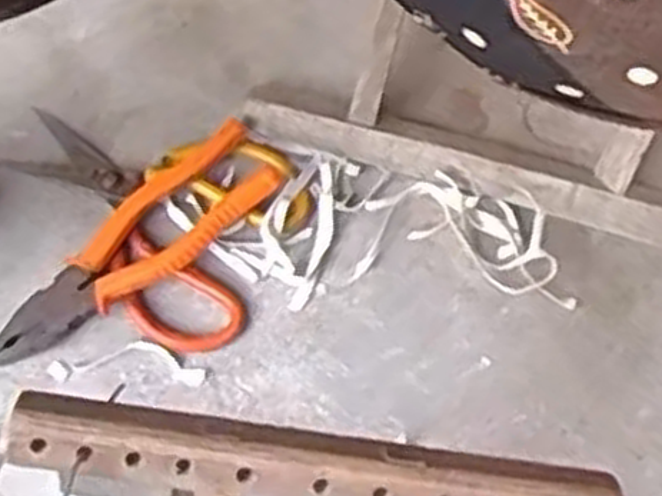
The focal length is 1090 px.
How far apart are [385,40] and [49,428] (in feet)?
1.036

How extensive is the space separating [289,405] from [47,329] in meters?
0.149

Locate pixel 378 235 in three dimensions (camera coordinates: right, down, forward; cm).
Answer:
(2.8, -0.8, 66.5)

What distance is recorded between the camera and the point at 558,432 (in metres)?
0.640

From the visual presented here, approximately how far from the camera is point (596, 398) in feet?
2.125

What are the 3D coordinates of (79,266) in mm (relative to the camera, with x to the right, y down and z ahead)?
(-149, 11, 635)

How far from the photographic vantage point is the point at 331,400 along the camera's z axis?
2.100 ft

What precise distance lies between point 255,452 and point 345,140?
0.275 m

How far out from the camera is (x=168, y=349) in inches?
25.19

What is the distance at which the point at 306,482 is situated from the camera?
439 mm

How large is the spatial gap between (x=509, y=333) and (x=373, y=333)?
0.079 m

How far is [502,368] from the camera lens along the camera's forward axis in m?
0.648

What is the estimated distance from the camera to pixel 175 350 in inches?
25.21

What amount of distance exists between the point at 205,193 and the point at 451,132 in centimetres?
16.0

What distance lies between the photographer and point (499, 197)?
2.194ft

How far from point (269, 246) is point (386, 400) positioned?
11.4 cm

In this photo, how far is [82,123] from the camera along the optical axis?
68.2cm

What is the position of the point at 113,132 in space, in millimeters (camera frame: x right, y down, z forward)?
(-138, -74, 683)
